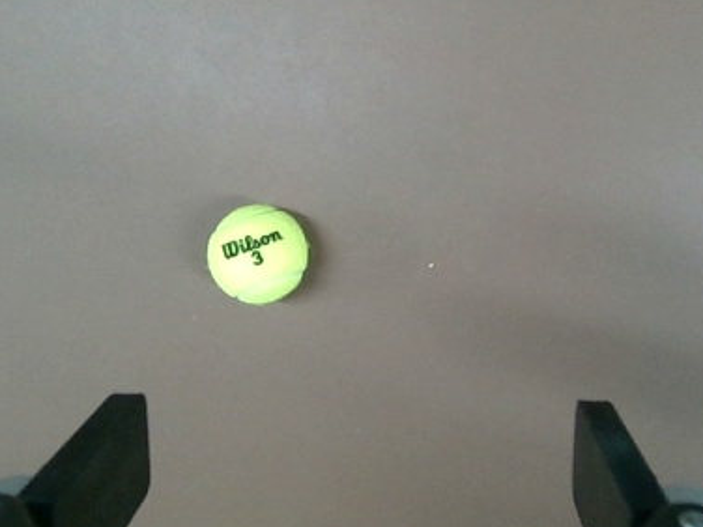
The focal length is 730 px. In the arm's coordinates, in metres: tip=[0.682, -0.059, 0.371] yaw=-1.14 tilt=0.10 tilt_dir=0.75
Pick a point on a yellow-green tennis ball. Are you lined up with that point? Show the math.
Yellow-green tennis ball: at (258, 253)
Where the gripper would land: (411, 253)
Offset right in the picture ≈ -0.100 m
Offset up in the picture ≈ 0.008 m
Picture right, in the arm's axes = (cos(yaw), sin(yaw)) = (cos(-1.14), sin(-1.14)) = (0.418, -0.909)
Picture up, in the arm's axes = (-sin(yaw), cos(yaw)) = (0.909, 0.418)
Move = offset right · picture right + offset up · picture up = -0.100 · (0.418, -0.909) + 0.008 · (0.909, 0.418) = (-0.035, 0.094) m
New position = tip + move = (0.682, -0.059) + (-0.035, 0.094) = (0.647, 0.035) m
Distance to move = √((-0.035)² + 0.094²) = 0.100 m
Lined up (within 0.02 m)? 0.100 ≥ 0.02, so no
